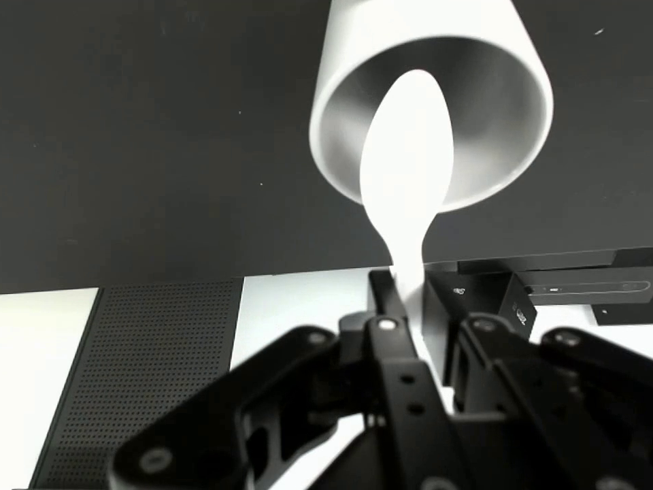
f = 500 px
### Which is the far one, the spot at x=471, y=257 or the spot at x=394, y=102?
the spot at x=471, y=257

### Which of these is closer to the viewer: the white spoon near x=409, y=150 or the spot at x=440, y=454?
the spot at x=440, y=454

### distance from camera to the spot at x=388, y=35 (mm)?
160 millimetres

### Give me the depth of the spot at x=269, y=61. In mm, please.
308 millimetres

